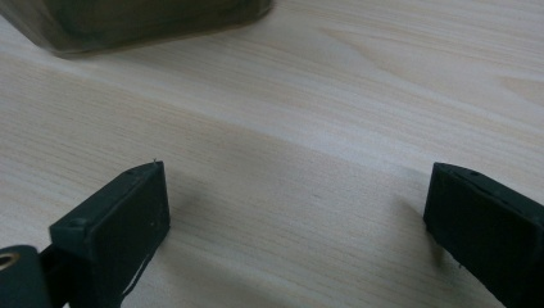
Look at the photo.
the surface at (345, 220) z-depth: 0.099 metres
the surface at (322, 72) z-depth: 0.131 metres
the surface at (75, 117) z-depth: 0.120 metres
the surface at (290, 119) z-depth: 0.119 metres
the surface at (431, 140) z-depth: 0.114 metres
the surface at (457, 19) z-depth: 0.148 metres
